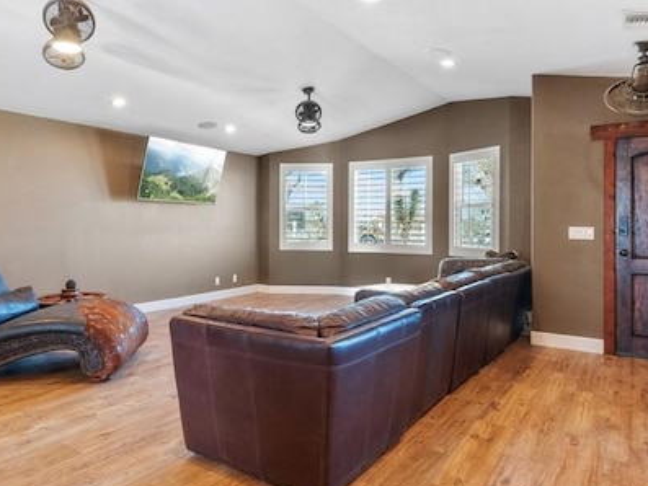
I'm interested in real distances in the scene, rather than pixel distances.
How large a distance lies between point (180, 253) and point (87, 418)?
420 centimetres

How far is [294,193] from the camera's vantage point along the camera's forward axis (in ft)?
27.7

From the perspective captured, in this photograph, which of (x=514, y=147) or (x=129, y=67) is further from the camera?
(x=514, y=147)

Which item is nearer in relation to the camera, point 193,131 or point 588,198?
point 588,198

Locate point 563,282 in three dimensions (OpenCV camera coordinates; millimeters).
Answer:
(2325, 379, 4986)

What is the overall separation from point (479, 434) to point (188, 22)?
11.7ft

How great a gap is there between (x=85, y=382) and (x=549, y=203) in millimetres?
4520

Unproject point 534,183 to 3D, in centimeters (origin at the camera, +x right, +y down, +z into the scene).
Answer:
(209, -61, 505)

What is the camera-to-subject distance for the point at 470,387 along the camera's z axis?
3.84m

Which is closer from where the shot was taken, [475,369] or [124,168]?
[475,369]

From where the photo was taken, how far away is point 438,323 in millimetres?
3169

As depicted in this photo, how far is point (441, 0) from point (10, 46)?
341cm

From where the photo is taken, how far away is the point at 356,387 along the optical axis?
230 centimetres

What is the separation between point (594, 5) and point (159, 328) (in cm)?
515

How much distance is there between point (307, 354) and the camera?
215 cm

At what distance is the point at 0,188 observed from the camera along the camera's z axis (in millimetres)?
5062

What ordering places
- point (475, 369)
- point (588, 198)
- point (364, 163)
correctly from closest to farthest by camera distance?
1. point (475, 369)
2. point (588, 198)
3. point (364, 163)

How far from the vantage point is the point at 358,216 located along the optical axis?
811 centimetres

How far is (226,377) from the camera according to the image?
2.42 meters

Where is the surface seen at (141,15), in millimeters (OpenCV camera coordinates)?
(-1383, -1721, 3577)

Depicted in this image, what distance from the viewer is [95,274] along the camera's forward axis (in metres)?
6.05

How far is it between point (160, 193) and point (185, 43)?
292 cm

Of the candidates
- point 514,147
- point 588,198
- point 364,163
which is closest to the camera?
point 588,198
